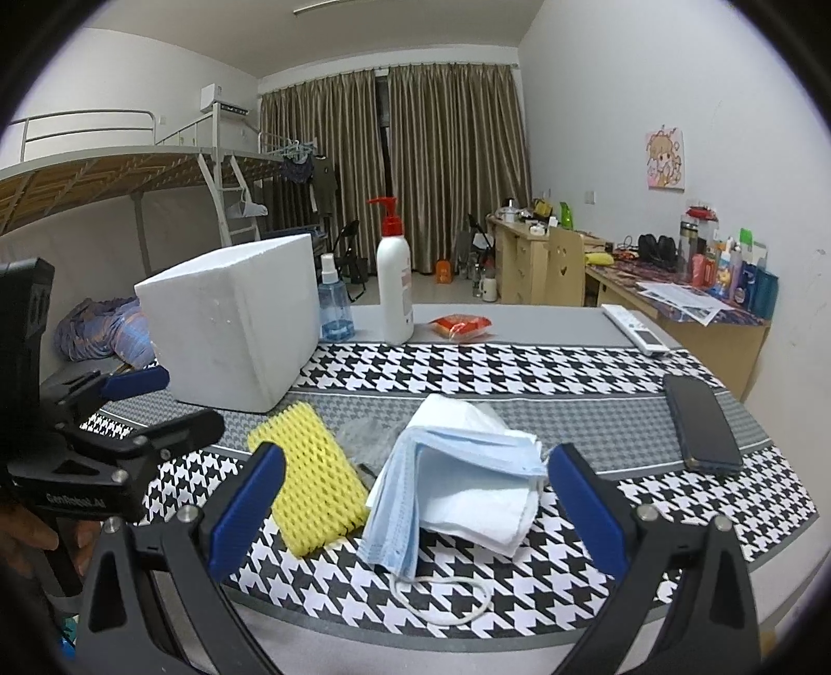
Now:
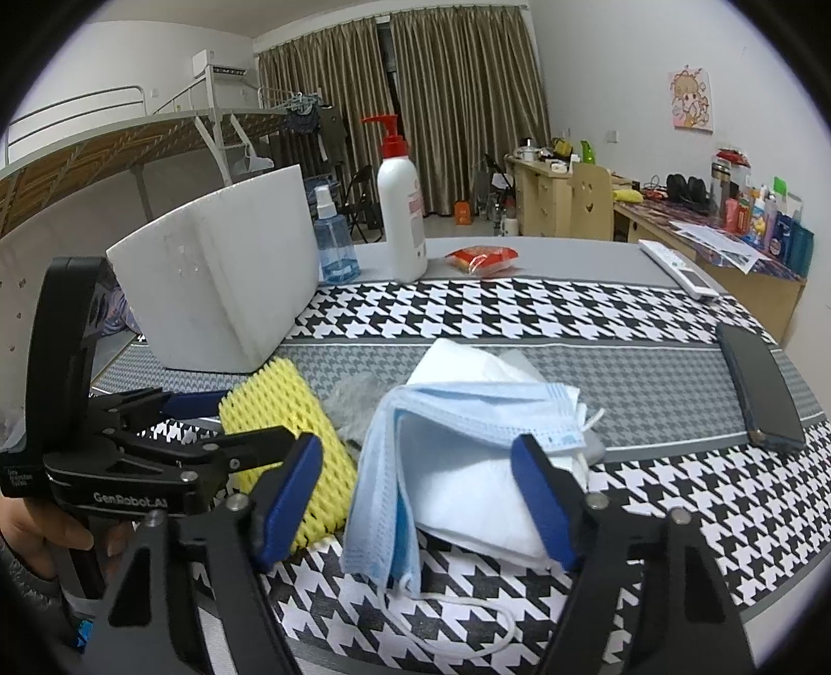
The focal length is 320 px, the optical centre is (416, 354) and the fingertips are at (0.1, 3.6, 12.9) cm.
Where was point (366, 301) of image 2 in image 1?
[361, 359]
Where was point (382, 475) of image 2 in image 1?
[401, 489]
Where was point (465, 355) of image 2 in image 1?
[452, 406]
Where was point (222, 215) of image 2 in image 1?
[253, 276]
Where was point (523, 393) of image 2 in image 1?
[497, 439]
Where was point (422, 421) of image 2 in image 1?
[435, 452]
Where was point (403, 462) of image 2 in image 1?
[417, 480]
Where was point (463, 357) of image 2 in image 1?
[450, 407]
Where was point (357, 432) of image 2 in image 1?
[363, 461]
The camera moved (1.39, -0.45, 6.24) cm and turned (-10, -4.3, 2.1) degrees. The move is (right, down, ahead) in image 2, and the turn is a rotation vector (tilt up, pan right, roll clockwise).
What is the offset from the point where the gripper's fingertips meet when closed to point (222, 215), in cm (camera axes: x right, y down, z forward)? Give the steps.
In image 1: (253, 276)
Lens distortion: too large to triangulate
Depth ≈ 18.9 cm
Right of the camera ≈ -14.5 cm
Down from the camera ≈ -10.4 cm
Offset = (right, down, depth) - fingertips = (-14.5, -10.4, 18.9) - (0.1, 3.6, 12.9) = (-14.6, -14.0, 6.0) cm
Would the fingertips close on that exact spot? no
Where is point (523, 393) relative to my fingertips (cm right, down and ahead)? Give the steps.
In image 1: (497, 439)
Lens distortion: too large to triangulate
Depth ≈ 13.8 cm
Right of the camera ≈ 4.9 cm
Down from the camera ≈ 1.8 cm
Offset = (right, down, depth) - fingertips = (4.9, 1.8, 13.8) - (0.1, 3.6, 12.9) = (4.8, -1.8, 0.9) cm
Would the fingertips close on that exact spot? maybe
